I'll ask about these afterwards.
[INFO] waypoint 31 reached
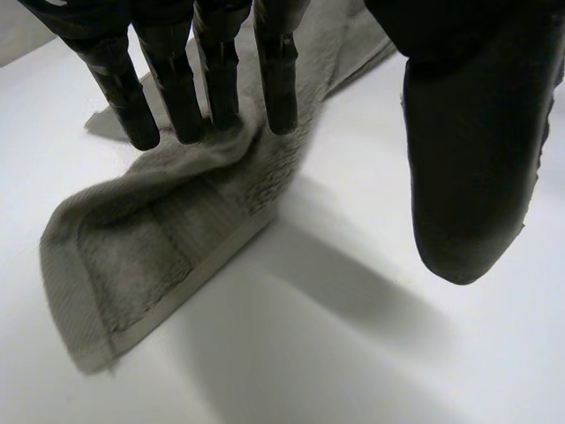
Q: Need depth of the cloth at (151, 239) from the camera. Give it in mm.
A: 196 millimeters
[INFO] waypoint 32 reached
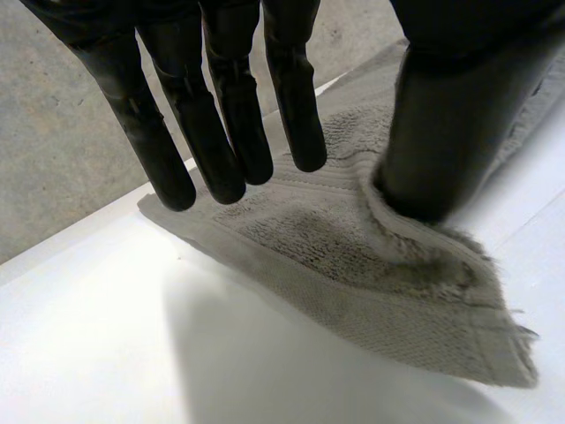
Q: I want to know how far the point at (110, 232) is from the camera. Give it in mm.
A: 380 millimeters
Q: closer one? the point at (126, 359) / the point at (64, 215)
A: the point at (126, 359)
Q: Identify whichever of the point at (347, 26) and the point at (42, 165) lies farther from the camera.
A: the point at (347, 26)
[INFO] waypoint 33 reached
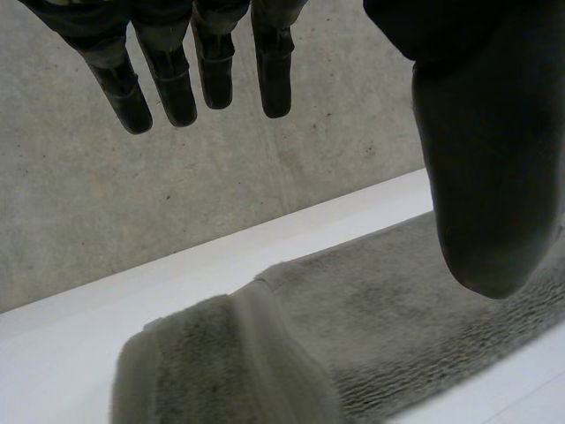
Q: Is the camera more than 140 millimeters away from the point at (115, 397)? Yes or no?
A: yes
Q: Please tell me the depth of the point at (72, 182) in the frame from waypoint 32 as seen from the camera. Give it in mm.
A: 537 millimeters
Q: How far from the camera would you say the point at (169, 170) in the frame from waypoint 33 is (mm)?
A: 610 millimeters
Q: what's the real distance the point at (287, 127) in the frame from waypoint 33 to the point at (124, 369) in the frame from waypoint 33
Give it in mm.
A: 513 millimeters
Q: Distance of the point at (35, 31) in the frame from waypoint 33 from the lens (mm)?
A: 523 millimeters
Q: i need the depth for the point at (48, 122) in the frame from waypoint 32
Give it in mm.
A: 506 millimeters
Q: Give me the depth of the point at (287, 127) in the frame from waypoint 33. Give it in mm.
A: 672 millimeters
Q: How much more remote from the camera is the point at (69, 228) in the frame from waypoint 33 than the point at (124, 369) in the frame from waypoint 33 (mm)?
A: 298 millimeters
